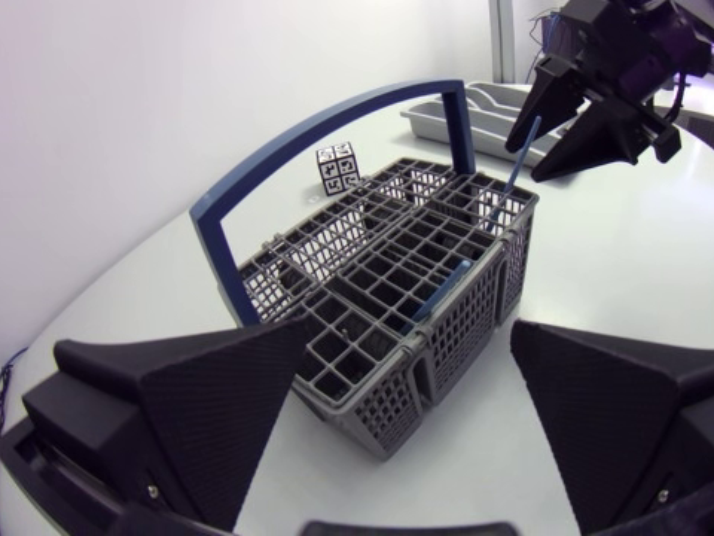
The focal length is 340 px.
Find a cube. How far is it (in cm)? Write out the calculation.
Location: (335, 157)
Opposite edges: (320, 173), (356, 163)
Apparent size = sqrt((356 - 320)^2 + (173 - 163)^2) = 37 px
Real size: about 5.8 cm
Distance = focal length * real size / apparent size = 340 * 5.8 / 37 = 53.3 cm
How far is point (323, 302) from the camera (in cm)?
19.8
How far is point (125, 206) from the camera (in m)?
0.49
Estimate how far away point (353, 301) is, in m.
0.21
